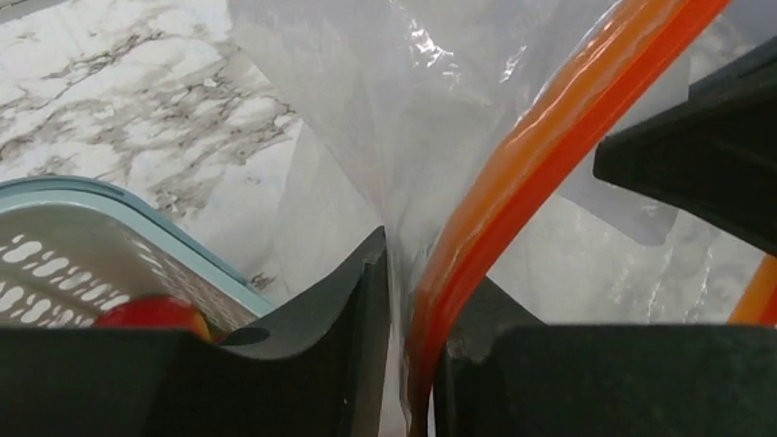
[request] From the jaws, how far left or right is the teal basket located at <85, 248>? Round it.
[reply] Left 17 cm
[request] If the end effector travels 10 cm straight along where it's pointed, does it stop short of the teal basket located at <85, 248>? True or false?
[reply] False
